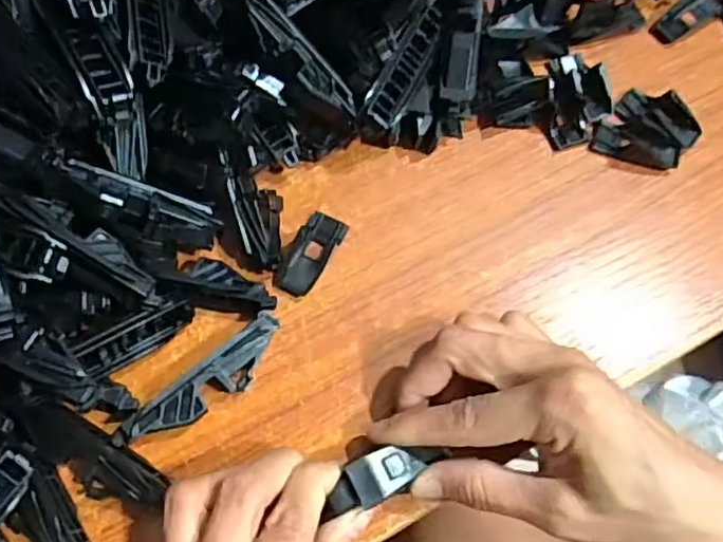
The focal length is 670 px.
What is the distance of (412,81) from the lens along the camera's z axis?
1.052 feet

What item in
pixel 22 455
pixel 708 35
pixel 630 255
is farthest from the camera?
pixel 708 35

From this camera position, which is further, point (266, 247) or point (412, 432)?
point (266, 247)

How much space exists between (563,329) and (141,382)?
19.1 centimetres

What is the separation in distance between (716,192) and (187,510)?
0.286 metres

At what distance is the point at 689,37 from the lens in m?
0.376

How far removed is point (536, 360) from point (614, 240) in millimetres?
105

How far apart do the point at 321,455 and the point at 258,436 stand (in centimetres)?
2.8

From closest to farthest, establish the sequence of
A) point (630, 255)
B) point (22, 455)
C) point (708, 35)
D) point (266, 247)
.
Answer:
point (22, 455)
point (266, 247)
point (630, 255)
point (708, 35)

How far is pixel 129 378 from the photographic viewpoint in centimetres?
28.2

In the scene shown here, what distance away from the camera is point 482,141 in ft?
1.121

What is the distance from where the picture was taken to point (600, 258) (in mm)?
328

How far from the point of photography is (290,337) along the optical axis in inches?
11.67

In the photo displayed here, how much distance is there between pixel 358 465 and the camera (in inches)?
10.17

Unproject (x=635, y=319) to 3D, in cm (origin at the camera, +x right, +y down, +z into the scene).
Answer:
(12.4, 2.2, 31.7)

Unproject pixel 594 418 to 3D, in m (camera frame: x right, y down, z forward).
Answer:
(0.077, 0.049, 0.232)

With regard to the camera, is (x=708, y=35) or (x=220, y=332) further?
(x=708, y=35)

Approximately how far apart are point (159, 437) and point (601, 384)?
6.83 inches

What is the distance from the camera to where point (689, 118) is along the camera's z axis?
349 mm

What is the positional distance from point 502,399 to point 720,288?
0.144 metres

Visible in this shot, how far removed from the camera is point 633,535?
23.6 cm

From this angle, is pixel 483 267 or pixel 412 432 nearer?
pixel 412 432

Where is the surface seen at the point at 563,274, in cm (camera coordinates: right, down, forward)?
(9.4, 0.1, 32.4)
